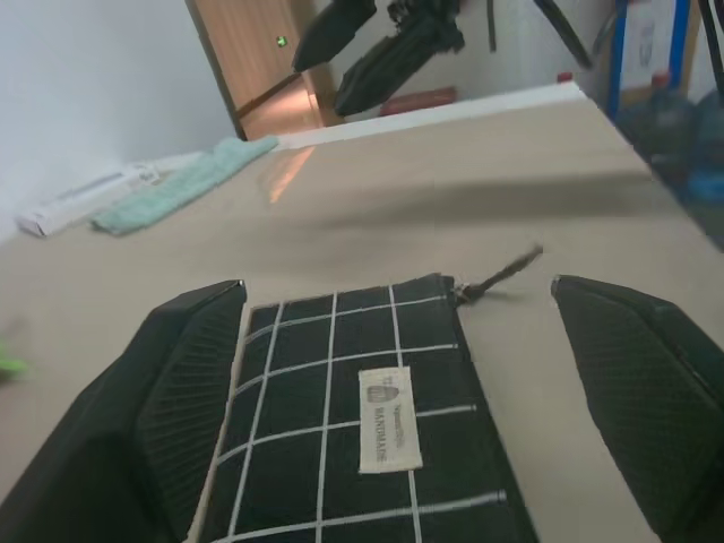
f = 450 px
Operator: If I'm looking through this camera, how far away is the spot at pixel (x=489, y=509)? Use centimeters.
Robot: Its depth is about 15.0 centimetres.
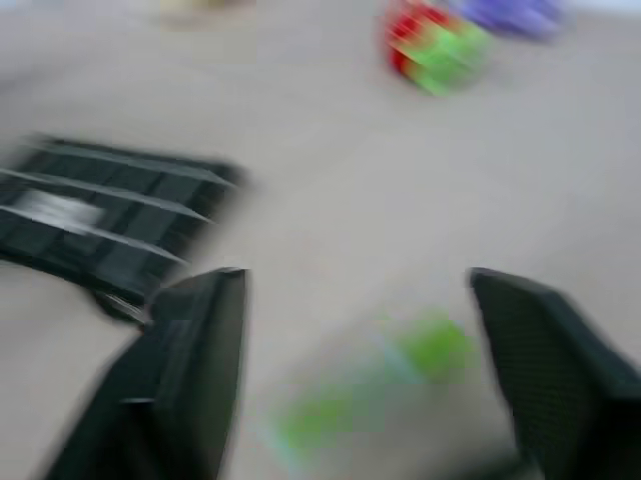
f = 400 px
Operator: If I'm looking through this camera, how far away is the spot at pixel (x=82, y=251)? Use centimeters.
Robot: Its depth is about 25.5 centimetres.
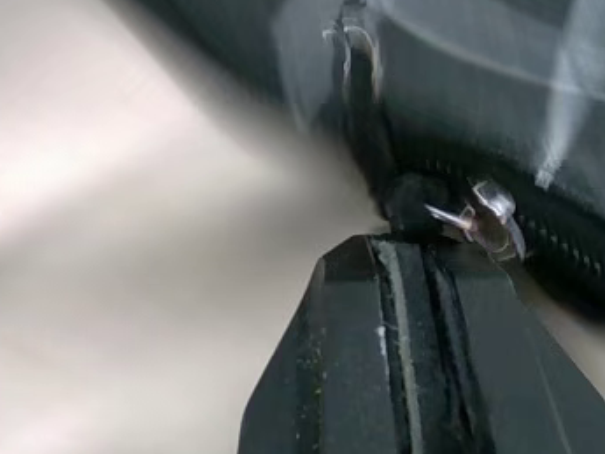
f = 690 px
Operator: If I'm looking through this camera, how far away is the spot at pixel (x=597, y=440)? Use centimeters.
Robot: Its depth is about 6.0 centimetres.
